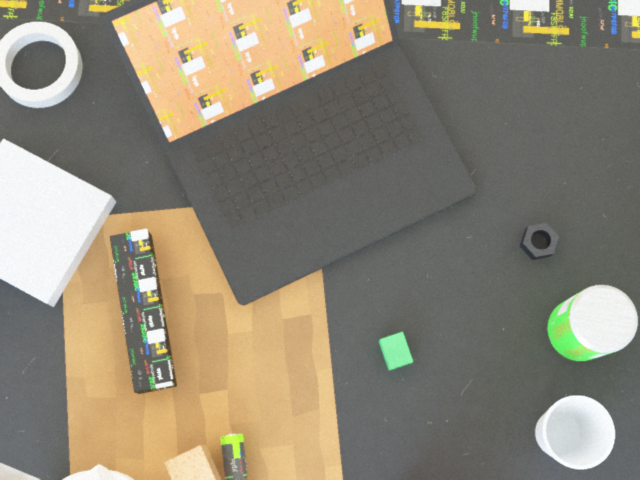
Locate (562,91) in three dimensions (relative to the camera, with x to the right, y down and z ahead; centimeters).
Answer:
(30.6, -18.7, 121.6)

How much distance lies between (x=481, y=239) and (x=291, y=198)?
237 millimetres

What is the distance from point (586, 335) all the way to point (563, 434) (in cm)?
14.8

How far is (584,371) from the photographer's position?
114.2 cm

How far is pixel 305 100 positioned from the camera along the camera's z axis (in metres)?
1.198

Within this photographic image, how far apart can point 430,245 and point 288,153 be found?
0.207 m

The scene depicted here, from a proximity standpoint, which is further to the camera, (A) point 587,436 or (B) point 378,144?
(B) point 378,144

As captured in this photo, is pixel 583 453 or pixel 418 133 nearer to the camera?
pixel 583 453

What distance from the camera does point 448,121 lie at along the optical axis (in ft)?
3.961

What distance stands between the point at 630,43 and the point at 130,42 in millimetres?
1181

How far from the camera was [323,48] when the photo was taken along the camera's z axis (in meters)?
1.176

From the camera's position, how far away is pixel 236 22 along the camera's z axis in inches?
43.65

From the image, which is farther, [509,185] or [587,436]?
[509,185]

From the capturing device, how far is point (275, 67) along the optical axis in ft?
3.830

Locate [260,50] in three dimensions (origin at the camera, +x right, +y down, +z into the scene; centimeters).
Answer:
(-7.1, -22.5, 114.4)

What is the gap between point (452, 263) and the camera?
1169 mm

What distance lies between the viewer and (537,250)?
1152 millimetres
